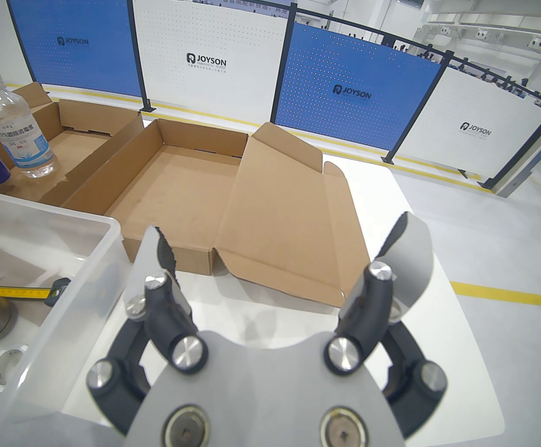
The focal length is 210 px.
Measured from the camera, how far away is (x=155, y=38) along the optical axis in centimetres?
182.3

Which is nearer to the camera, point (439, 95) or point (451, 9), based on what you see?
point (439, 95)

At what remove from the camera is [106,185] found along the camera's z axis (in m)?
0.33

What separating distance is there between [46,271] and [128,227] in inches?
4.61

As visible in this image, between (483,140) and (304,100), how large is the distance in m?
2.07

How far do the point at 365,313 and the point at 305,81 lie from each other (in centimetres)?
243.9

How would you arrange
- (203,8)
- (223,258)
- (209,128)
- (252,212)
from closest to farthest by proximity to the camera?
(223,258)
(252,212)
(209,128)
(203,8)

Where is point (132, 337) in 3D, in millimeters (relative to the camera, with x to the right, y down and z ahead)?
(-51, 42, 74)

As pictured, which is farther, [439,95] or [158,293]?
[439,95]

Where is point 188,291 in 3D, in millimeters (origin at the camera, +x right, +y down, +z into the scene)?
(-112, 94, 283)

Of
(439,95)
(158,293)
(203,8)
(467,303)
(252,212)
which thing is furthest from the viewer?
(439,95)

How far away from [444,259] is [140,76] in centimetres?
334.1

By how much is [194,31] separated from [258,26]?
0.61 metres

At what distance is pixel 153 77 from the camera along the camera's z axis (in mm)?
2097

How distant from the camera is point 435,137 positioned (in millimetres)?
2192

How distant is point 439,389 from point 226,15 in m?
2.55

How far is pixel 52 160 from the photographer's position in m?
0.36

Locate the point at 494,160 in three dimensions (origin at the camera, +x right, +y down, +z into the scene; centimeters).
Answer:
(268.9, -75.1, 225.7)

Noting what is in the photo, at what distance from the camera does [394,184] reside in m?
0.55

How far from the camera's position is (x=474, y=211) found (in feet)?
6.44

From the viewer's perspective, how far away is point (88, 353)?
214 millimetres

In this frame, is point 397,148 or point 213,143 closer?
point 213,143

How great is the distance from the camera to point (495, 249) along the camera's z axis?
1.62m
